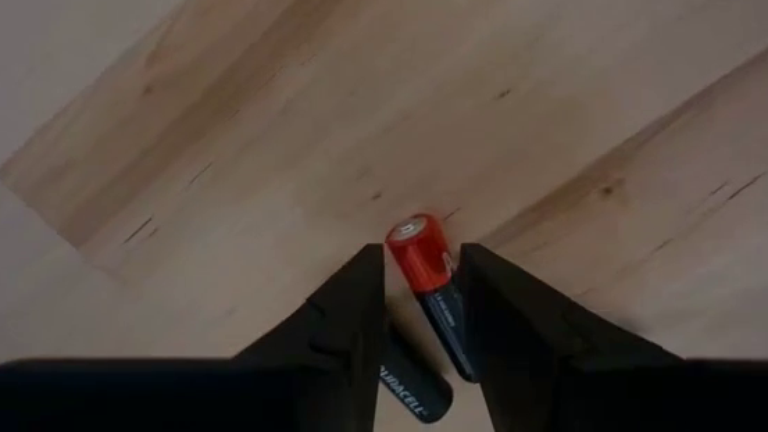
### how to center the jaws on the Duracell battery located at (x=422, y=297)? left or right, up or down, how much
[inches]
0.1 inches to the right, 0.4 inches down

